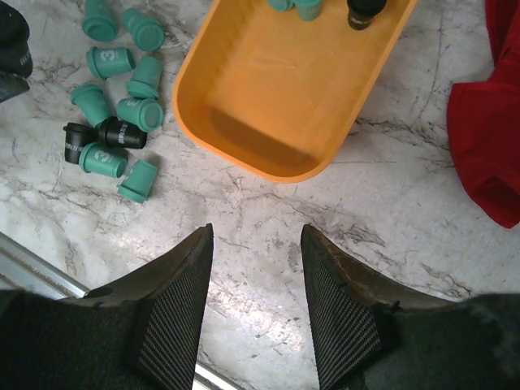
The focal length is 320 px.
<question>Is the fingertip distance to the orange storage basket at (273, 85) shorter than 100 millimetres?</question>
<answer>No</answer>
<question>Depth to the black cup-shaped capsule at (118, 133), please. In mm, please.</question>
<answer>That's 344 millimetres.</answer>
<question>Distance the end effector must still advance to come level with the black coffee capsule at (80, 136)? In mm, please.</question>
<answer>Estimated 194 millimetres.</answer>
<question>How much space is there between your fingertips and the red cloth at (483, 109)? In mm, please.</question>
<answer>The fingertips are 280 millimetres from the red cloth at (483, 109).</answer>
